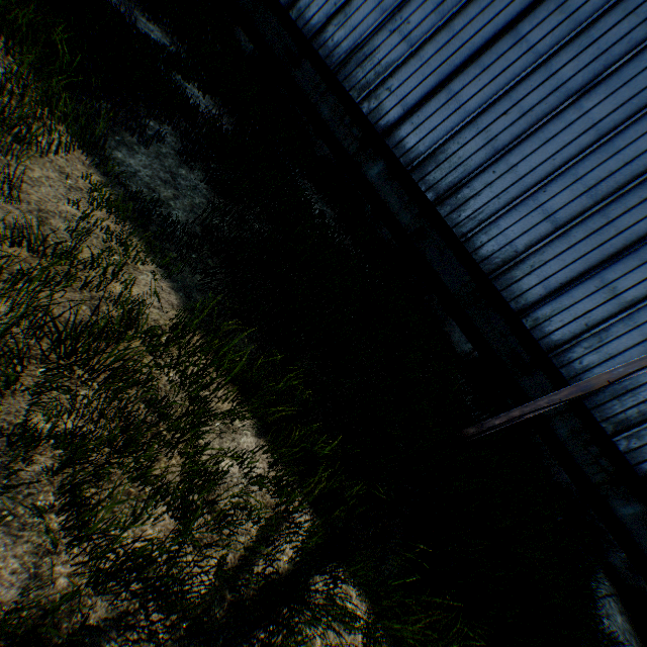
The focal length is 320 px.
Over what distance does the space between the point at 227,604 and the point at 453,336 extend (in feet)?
31.7

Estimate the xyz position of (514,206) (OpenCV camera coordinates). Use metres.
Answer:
(5.75, -3.52, 9.76)

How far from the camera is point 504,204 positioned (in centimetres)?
982

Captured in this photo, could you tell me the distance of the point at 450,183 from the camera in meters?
10.2

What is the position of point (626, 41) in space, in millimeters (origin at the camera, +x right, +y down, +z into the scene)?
(8189, -7615, 8750)

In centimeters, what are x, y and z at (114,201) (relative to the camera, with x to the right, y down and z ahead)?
(-233, -136, 362)

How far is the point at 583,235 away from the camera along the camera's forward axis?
9.30 m

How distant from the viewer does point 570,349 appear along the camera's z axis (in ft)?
31.4

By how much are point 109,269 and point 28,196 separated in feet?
3.02

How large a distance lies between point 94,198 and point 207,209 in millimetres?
1783

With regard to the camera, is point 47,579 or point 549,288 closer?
point 47,579

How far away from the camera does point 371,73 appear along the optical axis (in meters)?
10.7

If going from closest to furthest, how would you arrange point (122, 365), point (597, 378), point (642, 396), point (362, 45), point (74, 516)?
point (74, 516) → point (122, 365) → point (597, 378) → point (642, 396) → point (362, 45)

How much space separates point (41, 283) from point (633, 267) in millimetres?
12744

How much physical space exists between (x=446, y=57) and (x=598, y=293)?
27.8 ft

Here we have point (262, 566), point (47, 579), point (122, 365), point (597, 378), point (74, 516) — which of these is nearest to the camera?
point (47, 579)

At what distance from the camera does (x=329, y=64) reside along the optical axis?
11.0 metres

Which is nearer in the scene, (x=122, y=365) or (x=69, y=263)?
(x=122, y=365)

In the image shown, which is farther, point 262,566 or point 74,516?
point 262,566

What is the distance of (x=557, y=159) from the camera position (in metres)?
9.37

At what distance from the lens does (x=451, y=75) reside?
989 cm

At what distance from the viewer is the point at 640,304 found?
8945 mm

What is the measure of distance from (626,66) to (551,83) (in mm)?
1754
